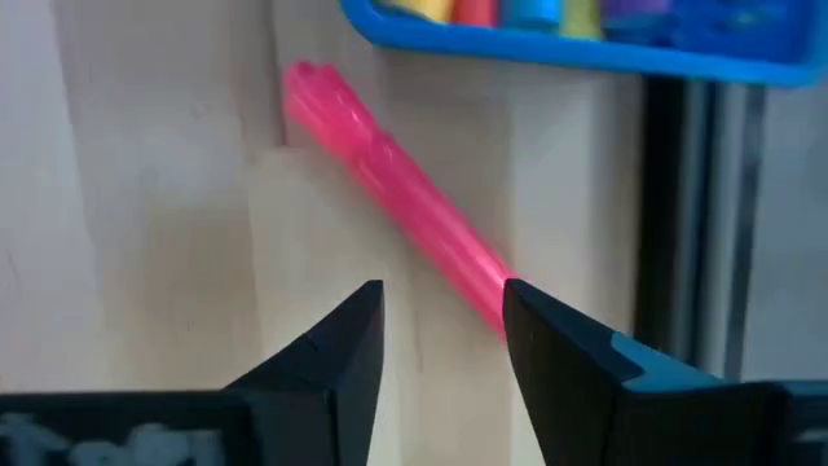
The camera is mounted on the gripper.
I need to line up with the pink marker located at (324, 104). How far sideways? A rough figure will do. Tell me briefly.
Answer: Estimate: 39 mm to the left.
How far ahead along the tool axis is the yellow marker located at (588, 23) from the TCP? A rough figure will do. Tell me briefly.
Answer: Roughly 54 mm ahead of the tips.
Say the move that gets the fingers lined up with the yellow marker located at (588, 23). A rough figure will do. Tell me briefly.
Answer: Translate 46 mm to the right and 70 mm up.
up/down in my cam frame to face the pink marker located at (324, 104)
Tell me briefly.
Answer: Up, in the camera frame.
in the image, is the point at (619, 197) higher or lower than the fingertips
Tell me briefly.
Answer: In the image, the point at (619, 197) appears higher than the fingertips.
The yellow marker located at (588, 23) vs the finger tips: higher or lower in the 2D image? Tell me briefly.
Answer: In the 2D image, the yellow marker located at (588, 23) appears higher than the finger tips.
